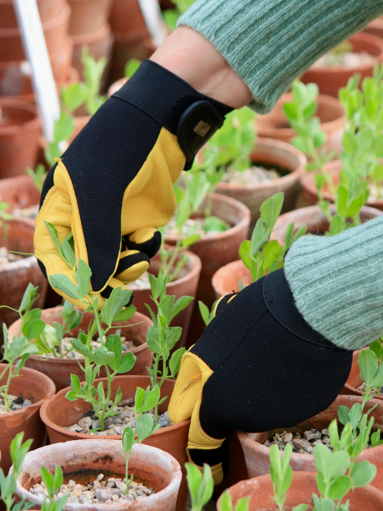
1. How far from the camera would you say the gardening glove at (124, 179) is?
About 69.0 cm
2. At what distance from the camera does the glove cuff at (174, 107) appear?
About 70.5 cm
3. What's the depth of the black strap buckle in this frame?
About 71.5 cm
4. Is the clay pot rim at (85, 436) less than 100 cm from the camera?
Yes
5. Is the surface at (355, 305) at a shallower depth than the terracotta pot at (71, 365)?
Yes
